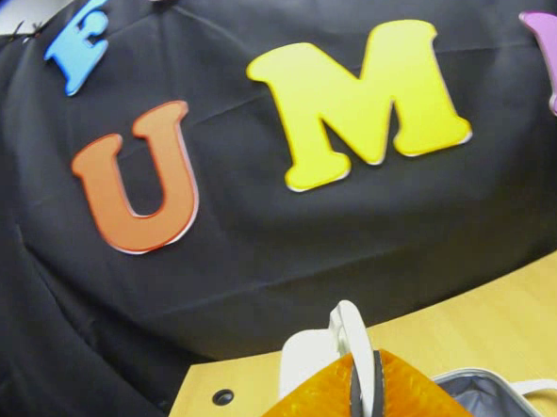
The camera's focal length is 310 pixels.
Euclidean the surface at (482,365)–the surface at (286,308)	14.2 inches
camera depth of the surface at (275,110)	18.7 inches
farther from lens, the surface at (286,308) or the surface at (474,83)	The surface at (286,308)
